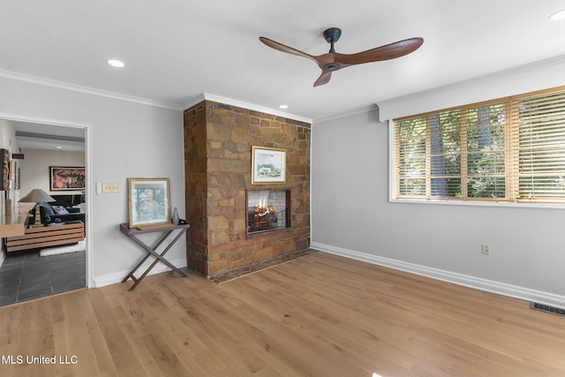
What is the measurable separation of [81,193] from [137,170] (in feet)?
21.9

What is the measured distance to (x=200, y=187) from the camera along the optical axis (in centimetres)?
346

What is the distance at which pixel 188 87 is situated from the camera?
3.05 meters

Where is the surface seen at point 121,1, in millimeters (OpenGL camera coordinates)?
(-998, 1159, -1604)

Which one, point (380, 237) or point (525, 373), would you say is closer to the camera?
point (525, 373)

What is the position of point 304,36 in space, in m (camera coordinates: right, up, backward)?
(0.17, 1.18, -2.02)

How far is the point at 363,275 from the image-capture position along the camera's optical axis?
11.2ft

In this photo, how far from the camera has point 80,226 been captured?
4922mm

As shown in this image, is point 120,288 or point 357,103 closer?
point 120,288

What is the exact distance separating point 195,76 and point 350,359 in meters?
2.92

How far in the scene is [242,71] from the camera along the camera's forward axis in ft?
8.59

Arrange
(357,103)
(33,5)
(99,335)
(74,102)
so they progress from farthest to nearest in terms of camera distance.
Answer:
(357,103) > (74,102) > (99,335) > (33,5)

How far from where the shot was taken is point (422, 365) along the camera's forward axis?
5.85ft

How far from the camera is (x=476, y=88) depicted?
115 inches

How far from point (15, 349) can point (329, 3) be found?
3356mm

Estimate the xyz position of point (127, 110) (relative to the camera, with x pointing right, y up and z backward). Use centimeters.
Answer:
(-200, 100, -334)

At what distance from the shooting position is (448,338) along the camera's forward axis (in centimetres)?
208

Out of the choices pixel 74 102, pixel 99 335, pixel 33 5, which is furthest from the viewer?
pixel 74 102

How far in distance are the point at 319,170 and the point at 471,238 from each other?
7.96ft

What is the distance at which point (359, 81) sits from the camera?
2.89 meters

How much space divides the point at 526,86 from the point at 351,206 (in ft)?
8.06

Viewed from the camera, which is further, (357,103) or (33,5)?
(357,103)

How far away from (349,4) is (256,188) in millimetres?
2675
